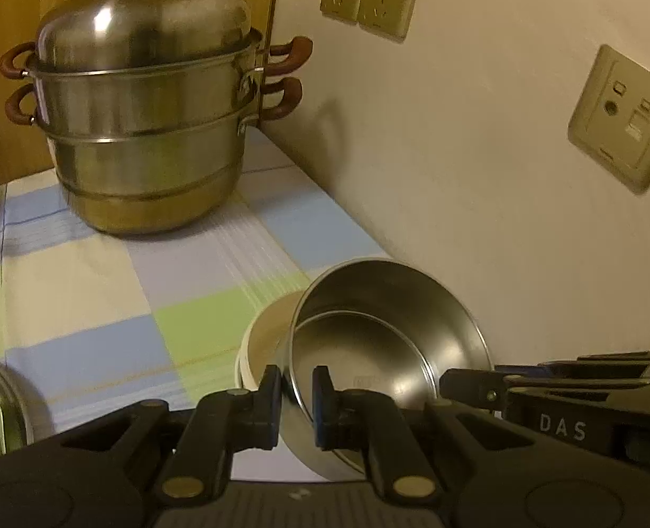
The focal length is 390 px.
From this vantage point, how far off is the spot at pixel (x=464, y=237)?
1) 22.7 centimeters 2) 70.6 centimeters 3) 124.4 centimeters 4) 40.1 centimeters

4)

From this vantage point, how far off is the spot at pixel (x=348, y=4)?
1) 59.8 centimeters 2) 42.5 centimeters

2)

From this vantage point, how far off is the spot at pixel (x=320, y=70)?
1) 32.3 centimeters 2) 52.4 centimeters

2)

